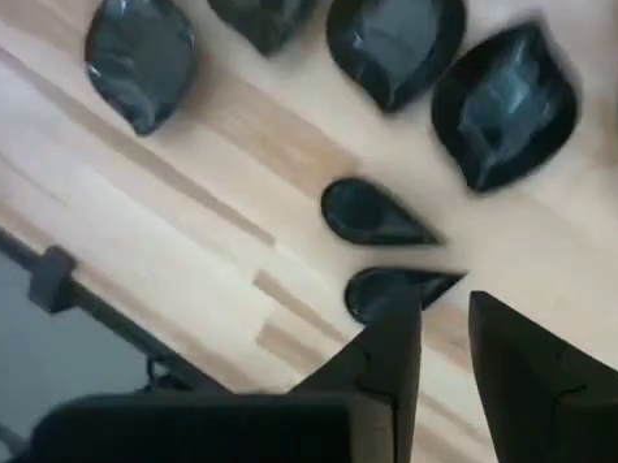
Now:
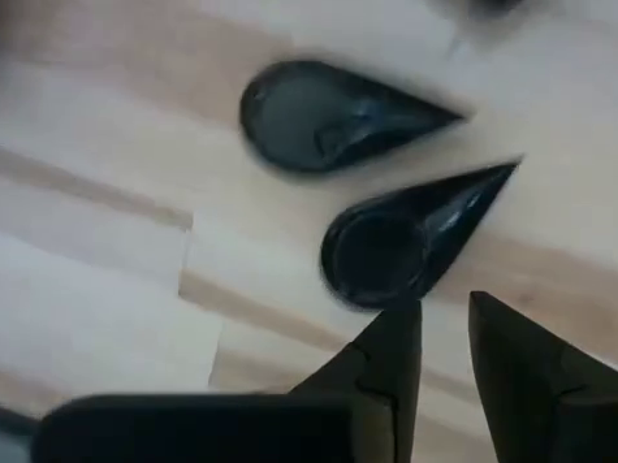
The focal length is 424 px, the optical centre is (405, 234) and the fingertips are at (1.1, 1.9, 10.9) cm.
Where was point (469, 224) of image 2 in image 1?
[433, 297]
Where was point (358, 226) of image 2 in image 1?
[371, 277]
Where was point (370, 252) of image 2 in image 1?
[374, 297]
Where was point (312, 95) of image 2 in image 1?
[363, 201]
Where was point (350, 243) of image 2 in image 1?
[364, 288]
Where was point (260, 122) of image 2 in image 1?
[332, 206]
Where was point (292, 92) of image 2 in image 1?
[352, 195]
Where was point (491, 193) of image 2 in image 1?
[447, 286]
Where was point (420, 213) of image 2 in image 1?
[406, 285]
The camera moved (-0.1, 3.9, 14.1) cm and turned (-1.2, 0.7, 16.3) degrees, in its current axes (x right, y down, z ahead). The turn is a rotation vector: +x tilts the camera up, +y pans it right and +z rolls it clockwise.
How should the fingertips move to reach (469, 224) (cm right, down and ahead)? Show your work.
Match in image 1: (433, 297)
Lens distortion: small
Without the rotation = (433, 297) rotated by (1.2, -0.7, -16.3) degrees = (443, 278)
Shift in y = 278 - 224 = 54 px
Pixels from centre = 278 - 234 = 44 px
Depth = (focal length · move down - pixels from centre · move ahead) / shift = (424 · 3.9 - 44 · 14.1) / 54 = (1653.6 - 620.4) / 54 = 1033.2 / 54 = 19.1 cm
Right of the camera = (x - centre x) · depth / focal length = (469 - 405) · 19.1 / 424 = 2.9 cm
Down from the camera = (y - centre y) · depth / focal length = (224 - 234) · 19.1 / 424 = -0.5 cm
Offset = (right, down, depth) - fingertips = (2.9, -0.5, 19.1) - (1.1, 1.9, 10.9) = (1.8, -2.4, 8.2) cm
Between the fingers? no
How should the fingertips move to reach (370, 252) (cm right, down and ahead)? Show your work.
Match in image 1: (374, 297)
Lens distortion: small
Without the rotation = (374, 297) rotated by (1.2, -0.7, -16.3) degrees = (387, 295)
Shift in y = 295 - 252 = 43 px
Pixels from centre = 295 - 234 = 61 px
Depth = (focal length · move down - pixels from centre · move ahead) / shift = (424 · 3.9 - 61 · 14.1) / 43 = (1653.6 - 860.1) / 43 = 793.5 / 43 = 18.5 cm
Right of the camera = (x - centre x) · depth / focal length = (370 - 405) · 18.5 / 424 = -1.5 cm
Down from the camera = (y - centre y) · depth / focal length = (252 - 234) · 18.5 / 424 = 0.8 cm
Offset = (right, down, depth) - fingertips = (-1.5, 0.8, 18.5) - (1.1, 1.9, 10.9) = (-2.6, -1.1, 7.6) cm
Between the fingers? no
